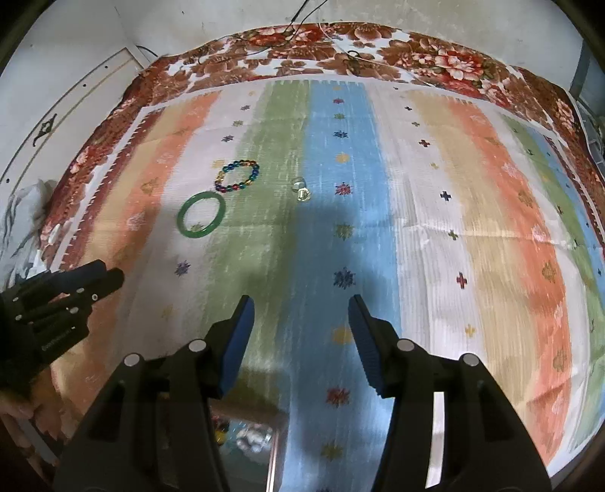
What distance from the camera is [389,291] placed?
22.2cm

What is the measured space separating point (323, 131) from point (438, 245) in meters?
0.250

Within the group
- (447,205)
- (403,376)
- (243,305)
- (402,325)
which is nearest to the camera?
(403,376)

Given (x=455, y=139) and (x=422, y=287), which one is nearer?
(x=422, y=287)

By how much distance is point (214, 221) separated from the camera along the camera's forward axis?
0.285m

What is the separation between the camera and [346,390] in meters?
0.180

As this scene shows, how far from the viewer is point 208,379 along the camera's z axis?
63mm

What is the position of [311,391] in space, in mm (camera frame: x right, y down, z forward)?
(8, 136, 184)

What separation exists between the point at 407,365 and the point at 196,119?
1.796 ft

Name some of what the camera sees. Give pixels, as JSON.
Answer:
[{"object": "metal tray", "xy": [272, 454]}, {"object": "bangle", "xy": [181, 219]}, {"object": "floral blanket", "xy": [434, 56]}]

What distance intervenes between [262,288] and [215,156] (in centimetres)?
24.3

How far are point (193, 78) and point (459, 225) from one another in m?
0.818

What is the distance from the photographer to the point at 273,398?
184mm

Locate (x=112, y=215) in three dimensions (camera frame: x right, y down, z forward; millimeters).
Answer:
(-353, -53, 320)

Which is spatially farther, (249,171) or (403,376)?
(249,171)

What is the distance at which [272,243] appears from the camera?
0.860 feet

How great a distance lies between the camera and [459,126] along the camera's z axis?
1.131 feet

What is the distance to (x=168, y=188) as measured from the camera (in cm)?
32.7
